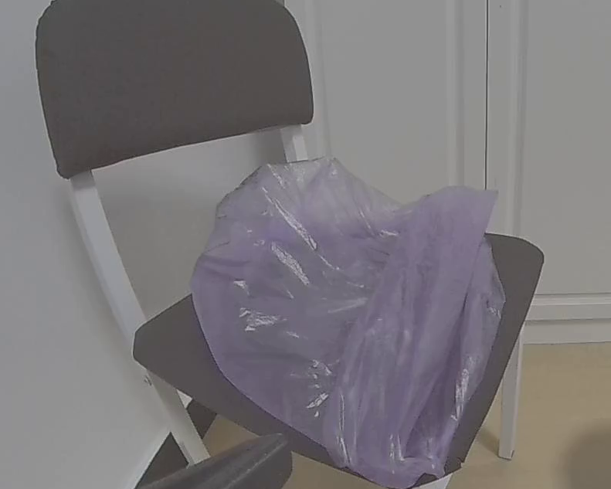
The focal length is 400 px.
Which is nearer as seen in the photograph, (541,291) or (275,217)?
(275,217)

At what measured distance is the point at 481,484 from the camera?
58.9 cm

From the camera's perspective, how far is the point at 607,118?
0.604 m

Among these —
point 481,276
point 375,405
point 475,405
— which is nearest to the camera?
point 375,405

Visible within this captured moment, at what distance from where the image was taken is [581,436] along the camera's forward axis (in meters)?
0.596

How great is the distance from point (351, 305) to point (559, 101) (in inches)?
24.80

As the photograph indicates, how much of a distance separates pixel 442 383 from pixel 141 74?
425mm

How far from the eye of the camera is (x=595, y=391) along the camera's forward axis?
0.682m

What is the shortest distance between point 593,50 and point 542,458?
2.603 feet

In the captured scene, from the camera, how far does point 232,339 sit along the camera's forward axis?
0.986 feet

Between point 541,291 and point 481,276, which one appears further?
point 541,291

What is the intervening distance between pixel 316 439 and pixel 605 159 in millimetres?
763

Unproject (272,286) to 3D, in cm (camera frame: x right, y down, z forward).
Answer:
(-2.6, 3.2, 32.3)

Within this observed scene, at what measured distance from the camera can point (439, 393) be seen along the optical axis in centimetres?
24.7

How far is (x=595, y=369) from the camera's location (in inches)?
28.99

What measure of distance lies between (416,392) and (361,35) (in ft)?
2.305

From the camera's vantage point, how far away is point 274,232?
36.9cm

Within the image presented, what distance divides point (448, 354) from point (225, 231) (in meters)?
0.209

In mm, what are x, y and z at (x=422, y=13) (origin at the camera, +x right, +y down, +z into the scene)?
(189, -435, 669)

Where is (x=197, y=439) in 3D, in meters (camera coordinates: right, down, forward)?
(-0.162, 0.259, 0.544)

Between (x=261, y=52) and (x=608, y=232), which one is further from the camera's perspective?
(x=608, y=232)

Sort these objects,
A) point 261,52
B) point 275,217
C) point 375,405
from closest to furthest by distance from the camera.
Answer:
point 375,405
point 275,217
point 261,52

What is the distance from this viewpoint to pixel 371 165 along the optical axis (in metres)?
0.829
